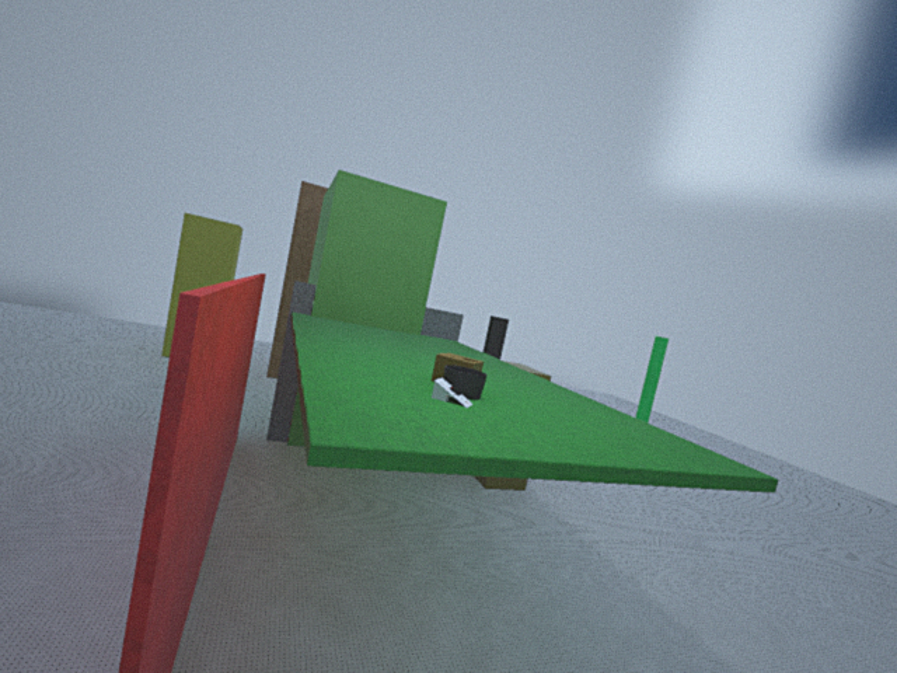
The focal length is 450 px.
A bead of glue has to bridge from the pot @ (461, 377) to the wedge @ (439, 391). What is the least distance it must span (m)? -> 0.020 m
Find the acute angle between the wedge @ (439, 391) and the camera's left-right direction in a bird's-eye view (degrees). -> 17°
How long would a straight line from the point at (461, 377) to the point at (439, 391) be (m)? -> 0.077 m
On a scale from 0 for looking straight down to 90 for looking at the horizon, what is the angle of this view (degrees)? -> 86°
